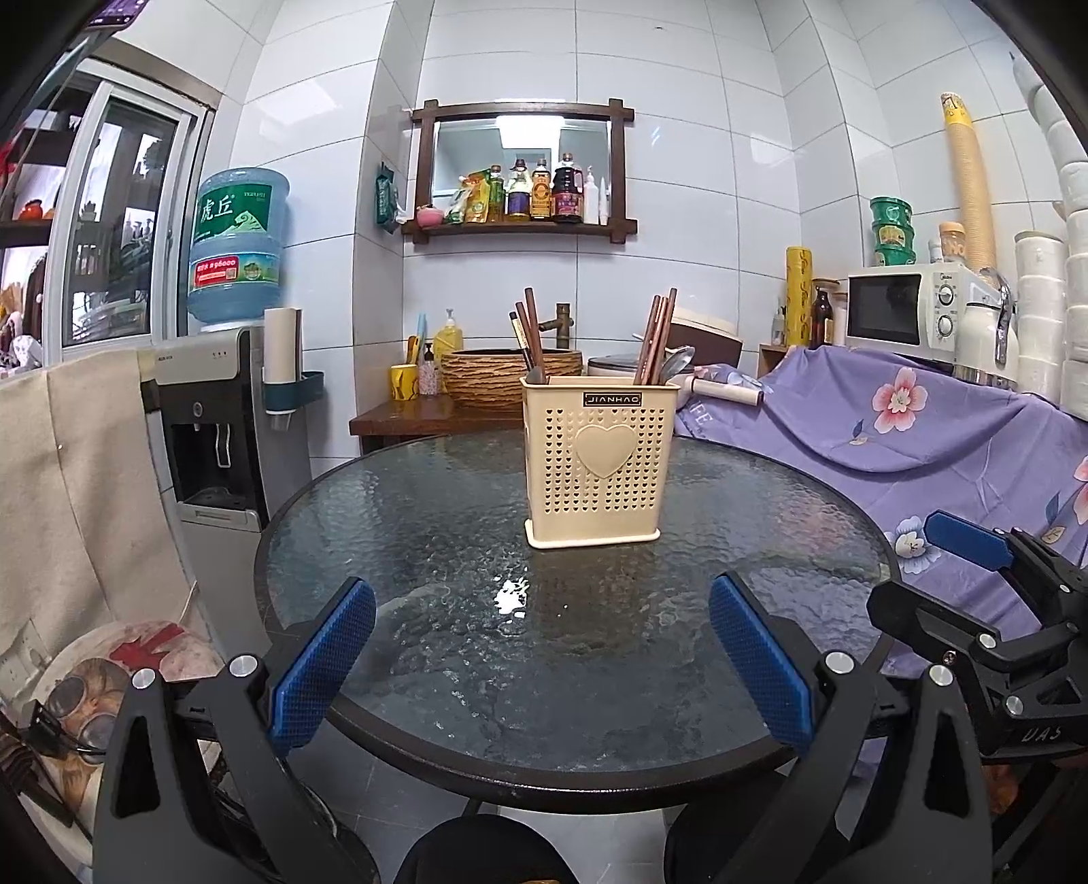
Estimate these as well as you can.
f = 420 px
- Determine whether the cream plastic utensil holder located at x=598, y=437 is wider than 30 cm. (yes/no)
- No.
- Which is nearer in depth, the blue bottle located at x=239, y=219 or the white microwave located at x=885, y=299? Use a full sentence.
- Between the blue bottle located at x=239, y=219 and the white microwave located at x=885, y=299, the lens is nearest to the blue bottle.
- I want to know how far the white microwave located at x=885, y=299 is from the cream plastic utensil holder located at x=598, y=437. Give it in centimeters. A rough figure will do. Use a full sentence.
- As the crow flies, the white microwave located at x=885, y=299 to the cream plastic utensil holder located at x=598, y=437 is 106 cm.
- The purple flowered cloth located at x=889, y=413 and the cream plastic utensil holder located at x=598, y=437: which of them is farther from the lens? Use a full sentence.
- Between the purple flowered cloth located at x=889, y=413 and the cream plastic utensil holder located at x=598, y=437, the one lying at greater depth is the purple flowered cloth.
